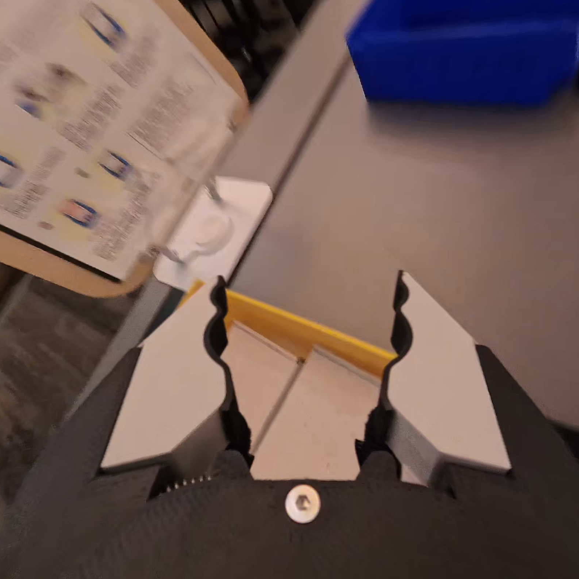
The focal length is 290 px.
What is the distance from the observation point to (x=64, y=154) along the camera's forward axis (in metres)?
0.313

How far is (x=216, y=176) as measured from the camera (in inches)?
23.66

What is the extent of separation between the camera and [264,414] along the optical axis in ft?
1.007

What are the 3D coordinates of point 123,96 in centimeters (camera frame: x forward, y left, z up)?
(33.6, 17.3, 20.4)

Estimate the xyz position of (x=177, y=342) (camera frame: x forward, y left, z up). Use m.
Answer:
(0.094, 0.034, -0.017)

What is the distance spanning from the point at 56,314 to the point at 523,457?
242.0cm

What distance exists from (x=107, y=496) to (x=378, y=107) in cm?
58.8

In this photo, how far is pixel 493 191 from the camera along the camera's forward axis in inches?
13.90

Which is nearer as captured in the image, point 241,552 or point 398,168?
point 241,552

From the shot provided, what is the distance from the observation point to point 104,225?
33.7 centimetres

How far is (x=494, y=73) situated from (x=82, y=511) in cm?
53.4

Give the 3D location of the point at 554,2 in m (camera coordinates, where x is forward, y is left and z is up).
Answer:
(0.404, -0.381, 0.411)

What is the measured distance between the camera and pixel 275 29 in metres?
2.260

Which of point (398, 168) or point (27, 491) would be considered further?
point (398, 168)

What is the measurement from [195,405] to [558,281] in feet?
1.227

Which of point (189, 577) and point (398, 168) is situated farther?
point (398, 168)

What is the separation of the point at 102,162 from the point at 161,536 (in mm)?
375

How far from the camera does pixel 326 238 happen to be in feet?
1.415

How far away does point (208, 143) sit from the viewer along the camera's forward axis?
15.28 inches

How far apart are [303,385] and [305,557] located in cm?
26.7

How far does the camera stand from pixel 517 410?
0.064 metres
